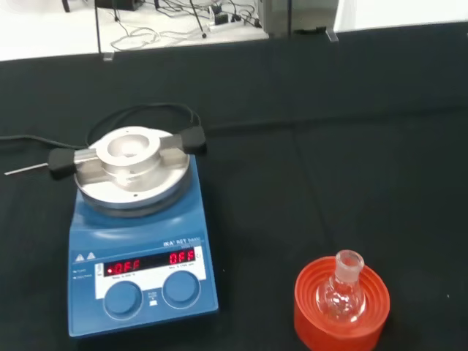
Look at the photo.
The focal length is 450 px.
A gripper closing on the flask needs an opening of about 4.5 cm.
